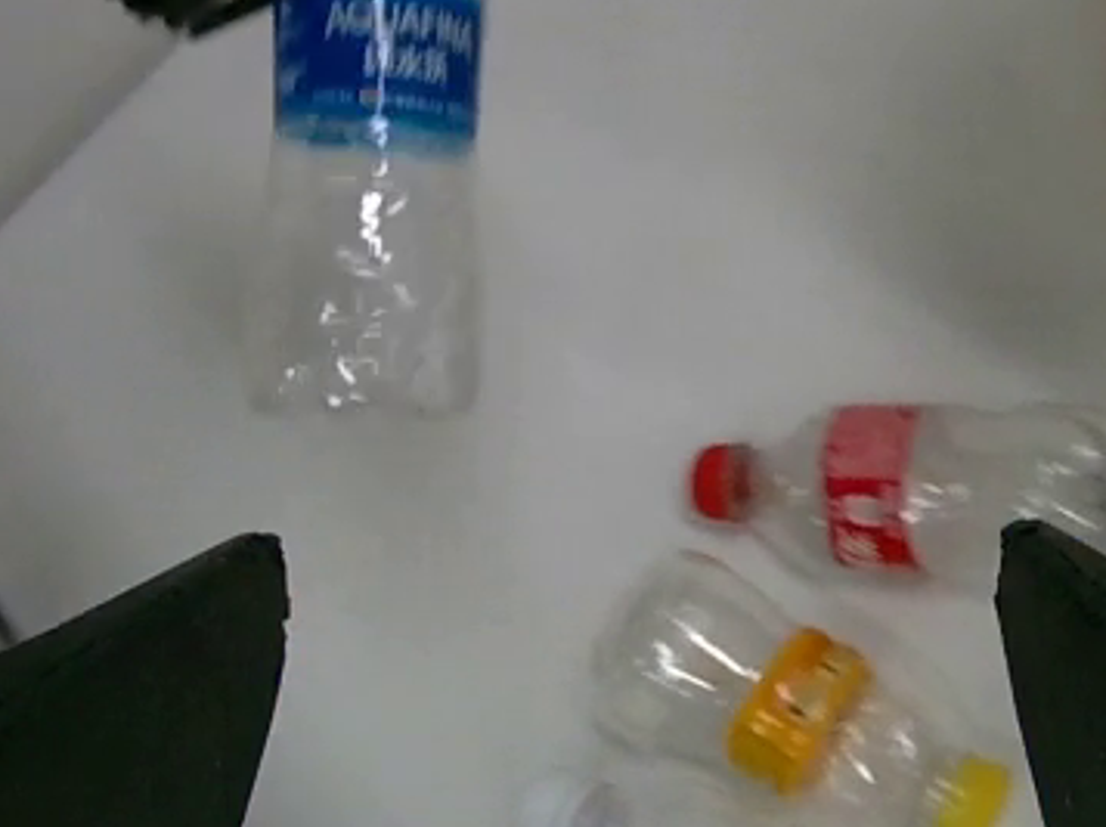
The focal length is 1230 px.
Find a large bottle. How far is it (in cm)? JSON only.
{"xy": [711, 679], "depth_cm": 45.6}
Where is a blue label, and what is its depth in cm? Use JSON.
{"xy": [379, 38], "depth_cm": 31.0}
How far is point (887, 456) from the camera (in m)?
0.419
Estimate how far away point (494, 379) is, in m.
0.551
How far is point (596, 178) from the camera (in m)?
0.578
